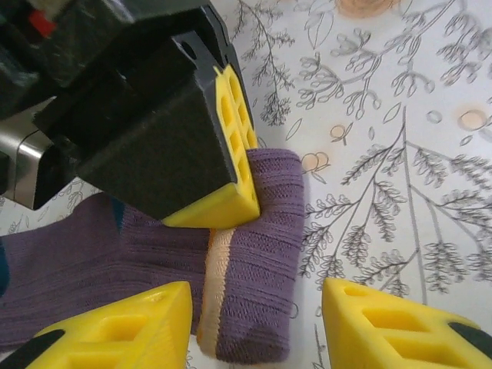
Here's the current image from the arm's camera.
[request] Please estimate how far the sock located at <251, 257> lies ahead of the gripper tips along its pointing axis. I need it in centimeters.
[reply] 2.4
